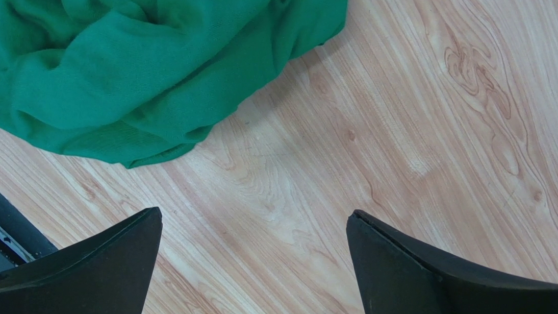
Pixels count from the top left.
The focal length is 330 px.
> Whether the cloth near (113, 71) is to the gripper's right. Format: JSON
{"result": false}
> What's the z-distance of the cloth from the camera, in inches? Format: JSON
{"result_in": 6.8}
